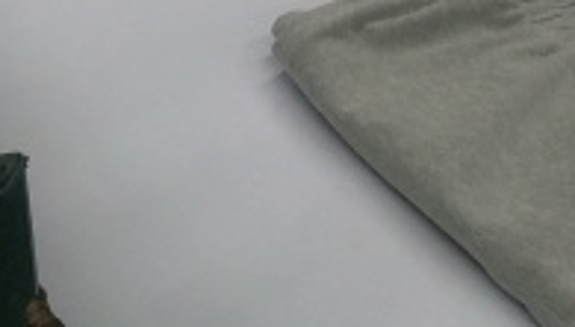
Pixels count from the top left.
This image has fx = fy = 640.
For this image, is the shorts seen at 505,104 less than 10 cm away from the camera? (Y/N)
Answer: N
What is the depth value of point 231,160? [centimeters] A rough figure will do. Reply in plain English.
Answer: Point 231,160 sits 31 cm from the camera.
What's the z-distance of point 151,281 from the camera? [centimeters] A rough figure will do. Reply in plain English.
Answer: Along the camera's viewing axis, point 151,281 is 27 cm out.
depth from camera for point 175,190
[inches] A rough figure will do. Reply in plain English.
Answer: The z-distance from the camera to point 175,190 is 12 in.
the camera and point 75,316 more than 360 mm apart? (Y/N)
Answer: N
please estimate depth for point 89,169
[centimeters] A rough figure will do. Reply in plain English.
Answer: Point 89,169 is at a depth of 30 cm.
